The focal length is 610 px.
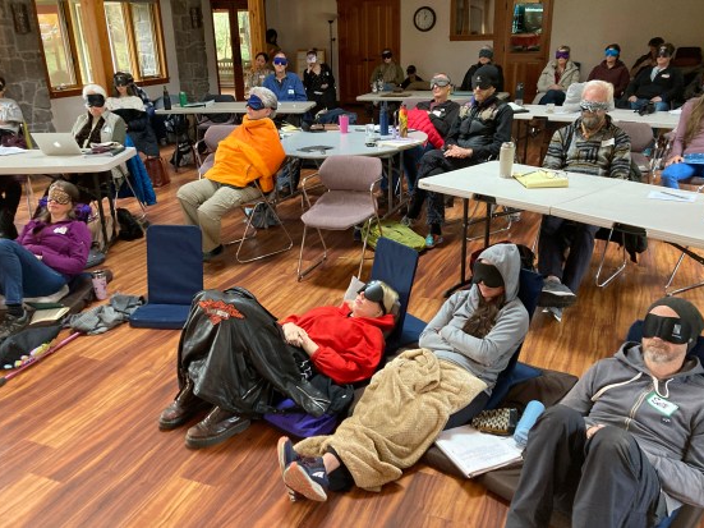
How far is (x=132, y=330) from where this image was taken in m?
3.90

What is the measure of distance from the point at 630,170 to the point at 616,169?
172 millimetres

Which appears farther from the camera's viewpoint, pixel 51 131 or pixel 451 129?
pixel 51 131

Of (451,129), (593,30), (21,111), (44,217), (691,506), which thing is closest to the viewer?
(691,506)

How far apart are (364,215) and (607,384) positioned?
2487 mm

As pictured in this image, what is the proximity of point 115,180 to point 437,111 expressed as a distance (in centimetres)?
300

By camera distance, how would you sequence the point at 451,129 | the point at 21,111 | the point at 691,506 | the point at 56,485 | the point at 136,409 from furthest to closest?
the point at 21,111 > the point at 451,129 > the point at 136,409 > the point at 56,485 > the point at 691,506

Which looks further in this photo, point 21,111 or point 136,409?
point 21,111

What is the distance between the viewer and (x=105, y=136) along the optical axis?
17.9ft

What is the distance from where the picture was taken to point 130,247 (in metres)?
5.40

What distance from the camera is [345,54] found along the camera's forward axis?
12281 mm

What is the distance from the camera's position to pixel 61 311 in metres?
3.95

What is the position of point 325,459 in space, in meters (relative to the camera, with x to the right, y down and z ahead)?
(-0.11, 0.77, 2.43)

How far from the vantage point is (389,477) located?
2.48 m

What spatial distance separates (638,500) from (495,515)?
2.00 feet

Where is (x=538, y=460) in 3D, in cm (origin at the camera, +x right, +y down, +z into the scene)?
(61, 64, 199)

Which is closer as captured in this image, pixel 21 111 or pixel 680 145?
pixel 680 145

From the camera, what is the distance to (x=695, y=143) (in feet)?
16.0

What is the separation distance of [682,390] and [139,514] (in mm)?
2072

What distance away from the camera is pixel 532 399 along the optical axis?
2.91m

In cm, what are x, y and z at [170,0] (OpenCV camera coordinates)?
(-314, -455, 1062)

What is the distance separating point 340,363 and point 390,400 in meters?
0.43

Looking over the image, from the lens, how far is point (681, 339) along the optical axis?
6.90 feet
